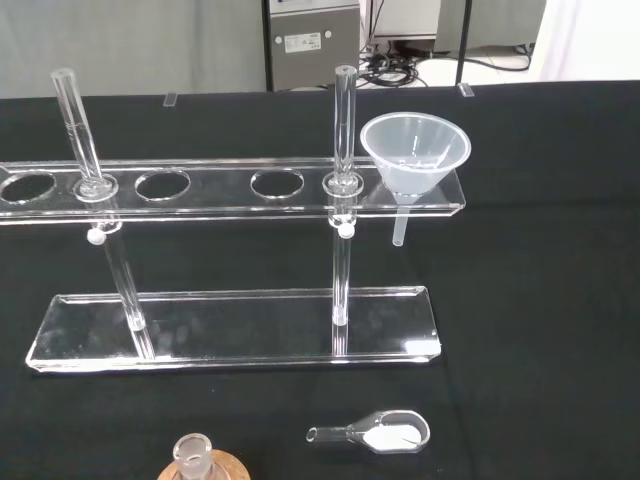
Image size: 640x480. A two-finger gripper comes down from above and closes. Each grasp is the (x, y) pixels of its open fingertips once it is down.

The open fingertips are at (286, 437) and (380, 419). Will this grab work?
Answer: No

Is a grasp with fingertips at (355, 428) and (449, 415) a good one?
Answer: No

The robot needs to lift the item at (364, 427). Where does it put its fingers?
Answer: [[358, 464], [412, 404]]

